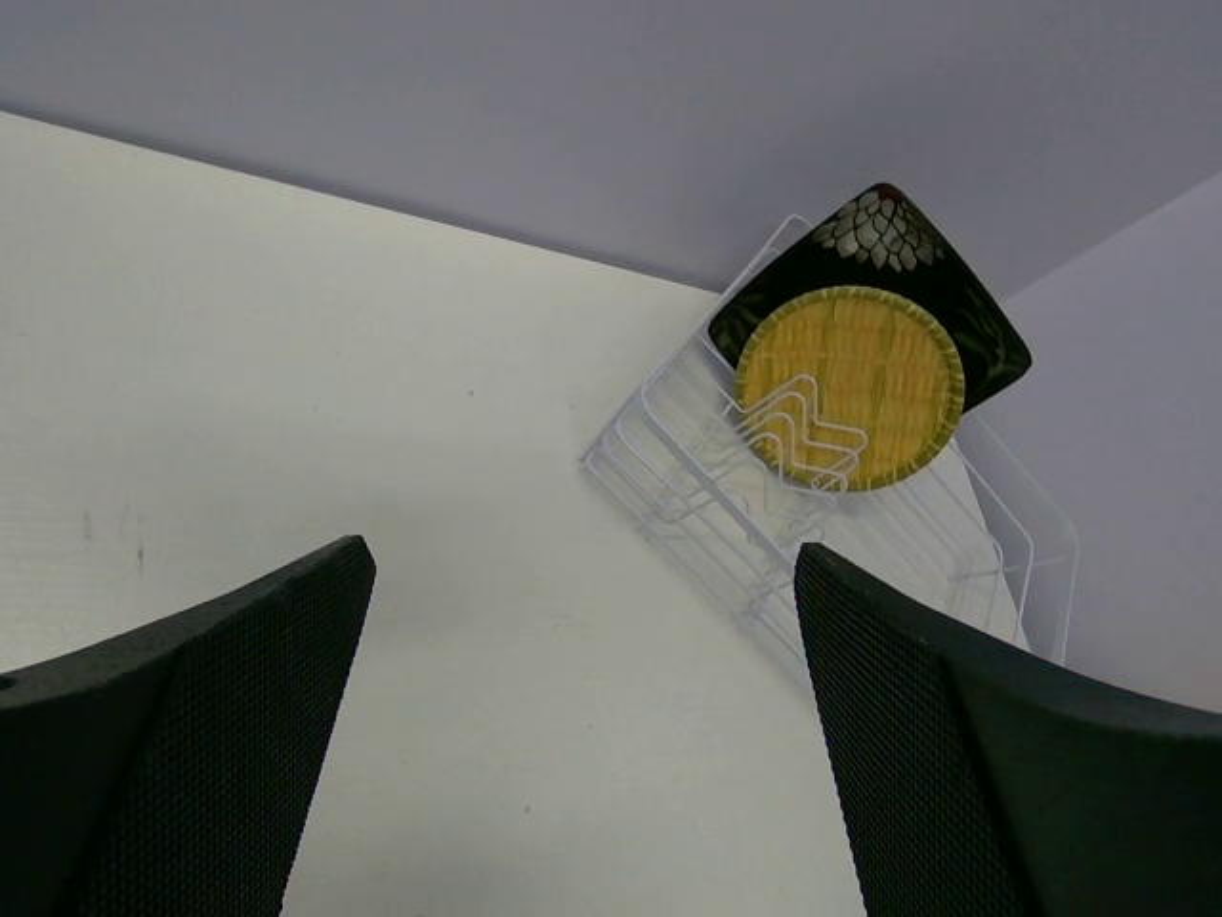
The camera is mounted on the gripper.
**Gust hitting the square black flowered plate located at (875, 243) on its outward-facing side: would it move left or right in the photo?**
left

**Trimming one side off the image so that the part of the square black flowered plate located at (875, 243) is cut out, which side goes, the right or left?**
right

